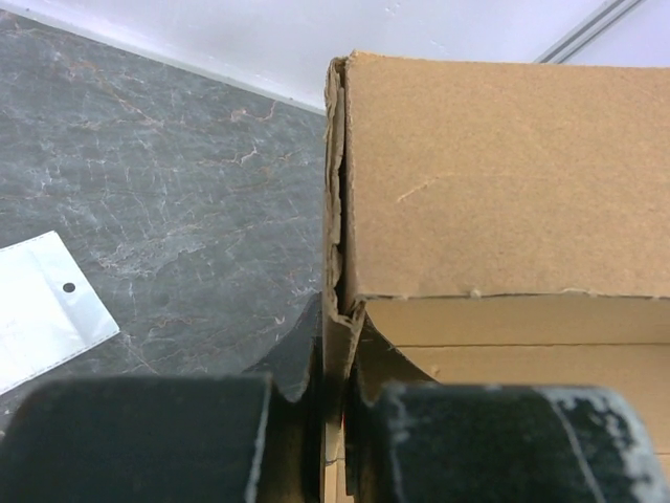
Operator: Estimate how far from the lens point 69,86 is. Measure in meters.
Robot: 0.389
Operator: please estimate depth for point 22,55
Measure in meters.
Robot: 0.373
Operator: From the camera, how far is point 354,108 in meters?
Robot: 0.081
